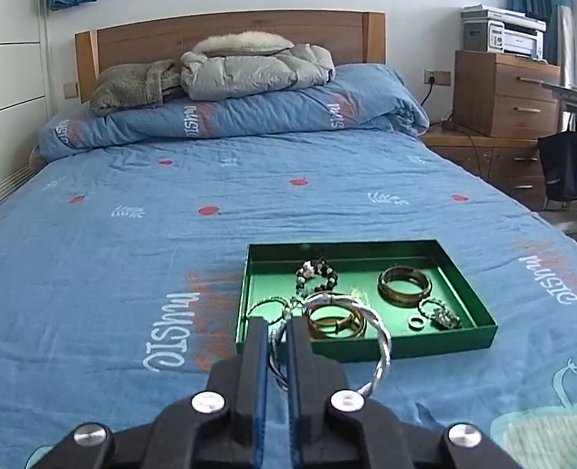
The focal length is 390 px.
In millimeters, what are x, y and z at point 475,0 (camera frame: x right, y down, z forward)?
(1093, -1339, 1719)

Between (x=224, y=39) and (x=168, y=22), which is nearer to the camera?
(x=224, y=39)

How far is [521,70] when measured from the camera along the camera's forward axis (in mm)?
1539

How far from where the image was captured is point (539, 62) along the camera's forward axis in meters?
1.518

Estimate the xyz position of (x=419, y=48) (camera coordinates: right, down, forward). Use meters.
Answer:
(0.725, -1.009, 1.832)

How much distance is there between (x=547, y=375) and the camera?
34.8 centimetres

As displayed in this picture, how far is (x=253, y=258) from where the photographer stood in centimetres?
58.3

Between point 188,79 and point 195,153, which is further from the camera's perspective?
point 188,79

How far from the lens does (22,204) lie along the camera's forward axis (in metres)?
0.874

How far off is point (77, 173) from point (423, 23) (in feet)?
6.021

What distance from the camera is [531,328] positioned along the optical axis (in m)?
0.422

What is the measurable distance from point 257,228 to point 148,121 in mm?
866

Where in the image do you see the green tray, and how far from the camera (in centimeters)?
(464, 342), 39.6 centimeters

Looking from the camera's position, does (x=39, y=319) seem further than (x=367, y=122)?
No

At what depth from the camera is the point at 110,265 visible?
58.5cm

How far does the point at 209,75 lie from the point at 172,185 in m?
0.590

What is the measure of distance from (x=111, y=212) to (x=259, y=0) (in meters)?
1.424

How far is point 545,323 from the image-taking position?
0.426 metres
